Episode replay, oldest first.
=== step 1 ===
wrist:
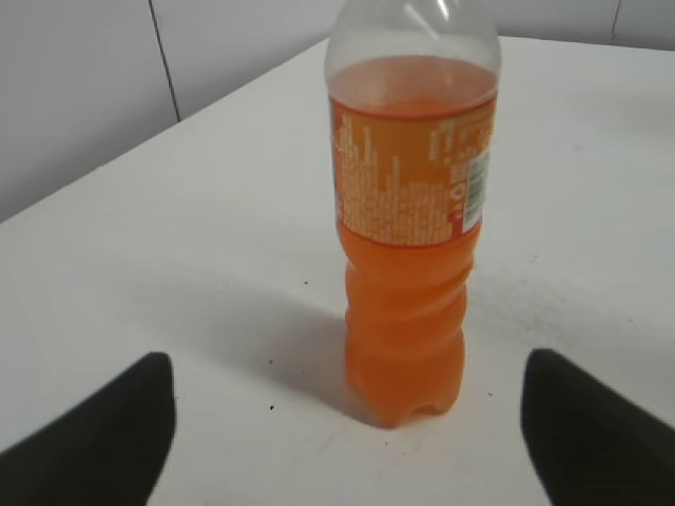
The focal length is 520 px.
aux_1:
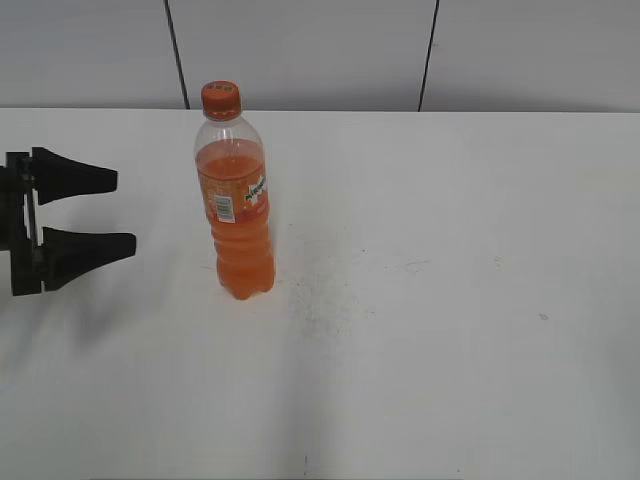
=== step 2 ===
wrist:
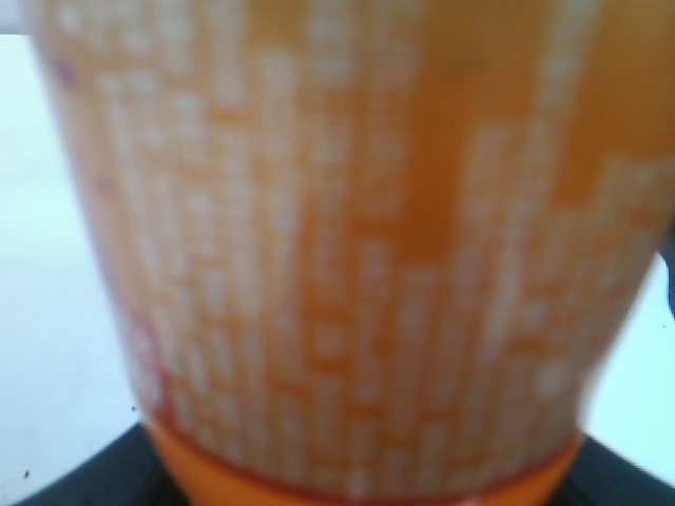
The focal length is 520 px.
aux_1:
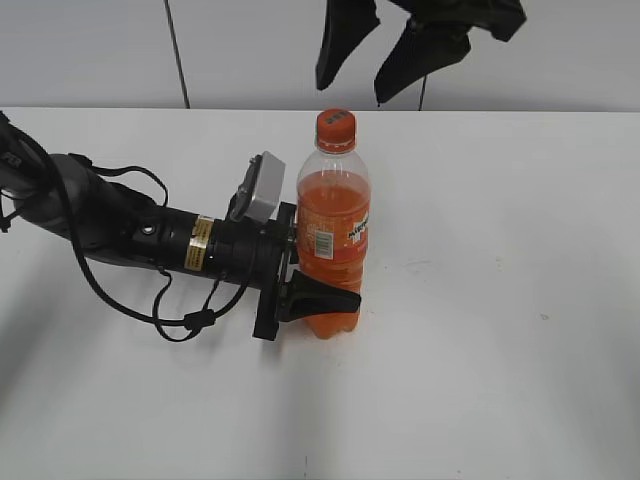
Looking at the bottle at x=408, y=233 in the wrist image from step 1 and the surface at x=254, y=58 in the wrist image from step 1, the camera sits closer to the bottle at x=408, y=233 in the wrist image from step 1.
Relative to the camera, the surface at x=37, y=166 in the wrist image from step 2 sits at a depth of 28.6 centimetres.
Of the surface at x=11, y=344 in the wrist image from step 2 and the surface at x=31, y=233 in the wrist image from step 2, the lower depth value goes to the surface at x=11, y=344 in the wrist image from step 2.
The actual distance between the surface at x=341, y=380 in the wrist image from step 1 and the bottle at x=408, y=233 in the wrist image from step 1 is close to 10.7 centimetres.
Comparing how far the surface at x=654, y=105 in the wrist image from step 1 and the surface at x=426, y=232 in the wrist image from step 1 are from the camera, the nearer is the surface at x=426, y=232 in the wrist image from step 1.
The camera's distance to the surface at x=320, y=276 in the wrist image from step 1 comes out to 33.2 centimetres.
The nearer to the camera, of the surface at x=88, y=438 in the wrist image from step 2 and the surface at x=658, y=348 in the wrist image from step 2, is the surface at x=88, y=438 in the wrist image from step 2.
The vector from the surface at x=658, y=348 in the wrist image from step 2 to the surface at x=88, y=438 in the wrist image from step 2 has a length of 20.3 centimetres.
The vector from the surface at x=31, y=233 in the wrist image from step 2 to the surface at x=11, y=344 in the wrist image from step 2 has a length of 6.8 centimetres.
